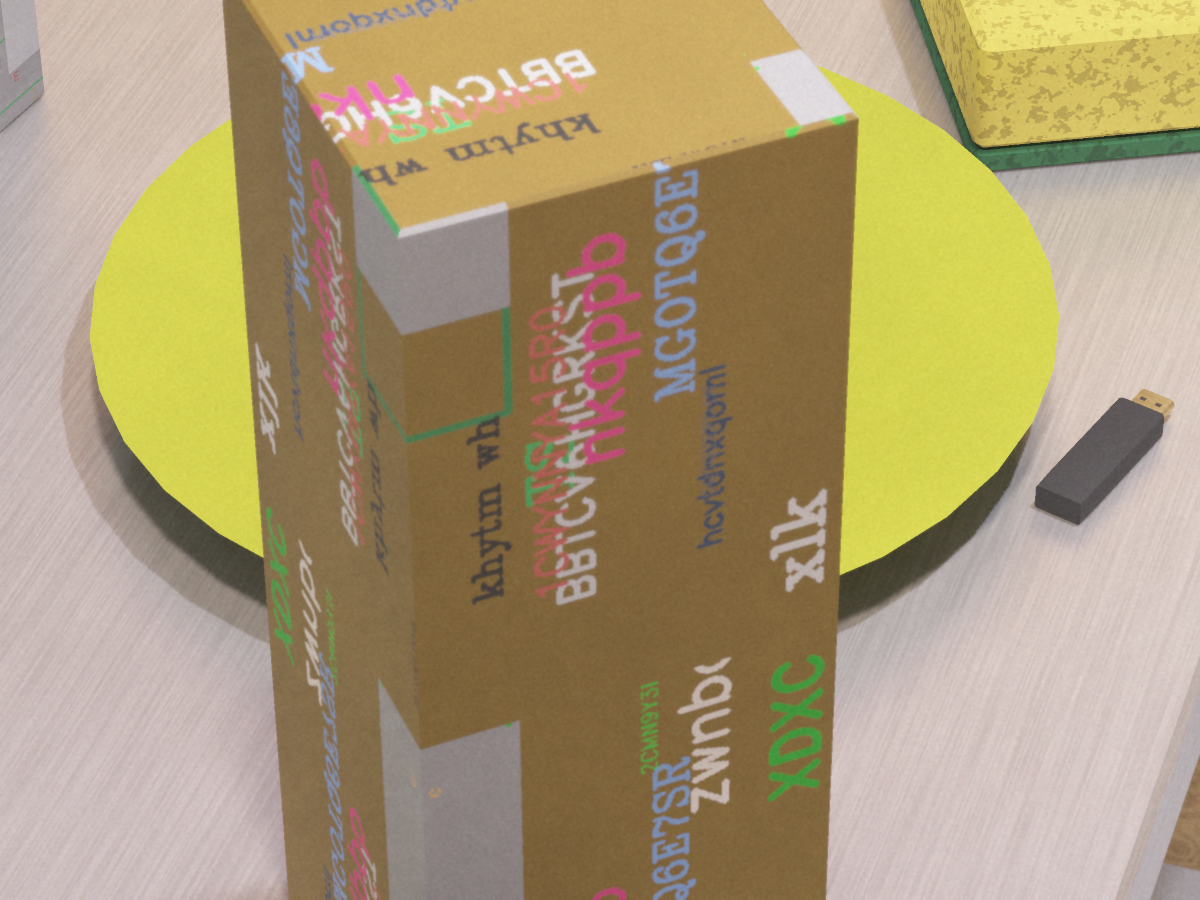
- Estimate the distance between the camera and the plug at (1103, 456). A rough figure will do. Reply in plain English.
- I'd estimate 35 in.
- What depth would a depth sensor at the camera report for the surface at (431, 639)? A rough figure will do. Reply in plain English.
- The depth is 26 in.
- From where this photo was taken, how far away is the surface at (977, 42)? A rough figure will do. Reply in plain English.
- Close to 37 in.
